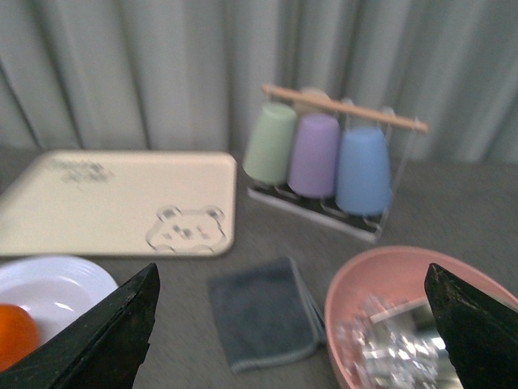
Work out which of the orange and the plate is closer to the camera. The orange
